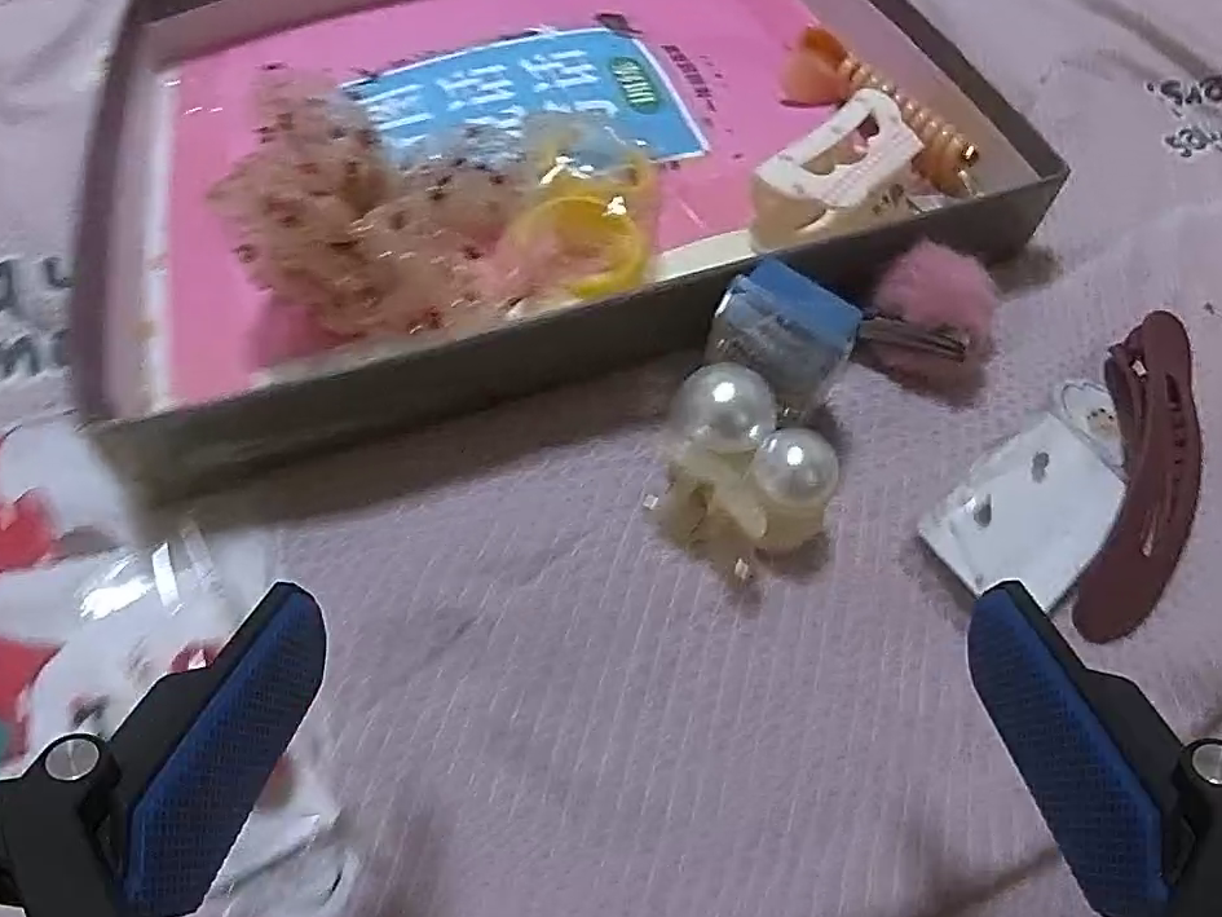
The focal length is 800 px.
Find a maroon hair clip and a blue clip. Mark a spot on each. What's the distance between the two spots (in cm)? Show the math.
Maroon hair clip: at (1155, 492), depth ≈ 18.5 cm
Blue clip: at (793, 323), depth ≈ 18.3 cm
Gap across the image ≈ 11.5 cm
Depth gap = 18.5 - 18.3 = 0.2 cm
Distance = √(gap across the image² + depth gap²) = √(11.5² + 0.2²) = 11.5 cm
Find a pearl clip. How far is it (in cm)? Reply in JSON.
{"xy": [754, 466], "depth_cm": 17.4}
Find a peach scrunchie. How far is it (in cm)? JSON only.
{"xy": [334, 220], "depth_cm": 20.5}
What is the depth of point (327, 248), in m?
0.198
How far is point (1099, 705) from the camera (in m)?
0.076
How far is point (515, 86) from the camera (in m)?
0.279
